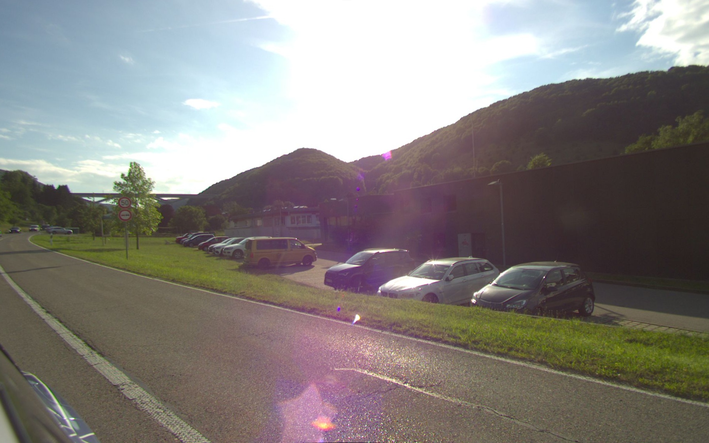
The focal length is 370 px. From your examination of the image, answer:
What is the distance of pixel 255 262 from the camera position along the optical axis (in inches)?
899

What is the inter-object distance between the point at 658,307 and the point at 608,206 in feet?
28.0

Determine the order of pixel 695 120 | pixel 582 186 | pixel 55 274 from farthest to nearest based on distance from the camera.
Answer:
pixel 695 120 > pixel 582 186 > pixel 55 274

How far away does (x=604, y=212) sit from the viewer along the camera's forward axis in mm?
18320

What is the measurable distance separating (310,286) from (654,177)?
637 inches

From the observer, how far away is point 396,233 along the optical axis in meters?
32.3

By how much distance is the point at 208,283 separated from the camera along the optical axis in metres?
9.75

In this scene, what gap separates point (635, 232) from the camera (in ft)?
56.7

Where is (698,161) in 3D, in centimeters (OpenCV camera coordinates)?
(1451, -239, 1528)

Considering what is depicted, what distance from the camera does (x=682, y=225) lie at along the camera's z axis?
15824mm

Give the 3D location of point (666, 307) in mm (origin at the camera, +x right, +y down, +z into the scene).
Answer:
(9585, 2557, 11113)

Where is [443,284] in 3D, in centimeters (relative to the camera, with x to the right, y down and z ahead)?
(286, 189, 1116)

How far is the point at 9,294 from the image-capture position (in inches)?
331

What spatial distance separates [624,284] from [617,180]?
5401 mm

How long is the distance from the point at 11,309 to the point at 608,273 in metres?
22.4

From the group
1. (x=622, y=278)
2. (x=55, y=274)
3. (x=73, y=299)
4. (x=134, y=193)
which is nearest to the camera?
(x=73, y=299)

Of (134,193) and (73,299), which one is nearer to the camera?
(73,299)

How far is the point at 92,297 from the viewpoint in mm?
7963

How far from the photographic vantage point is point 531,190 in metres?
21.5

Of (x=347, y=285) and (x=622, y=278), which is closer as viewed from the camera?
(x=347, y=285)

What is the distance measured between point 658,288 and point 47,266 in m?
24.1

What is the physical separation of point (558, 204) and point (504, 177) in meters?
3.71

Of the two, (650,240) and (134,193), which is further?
(134,193)
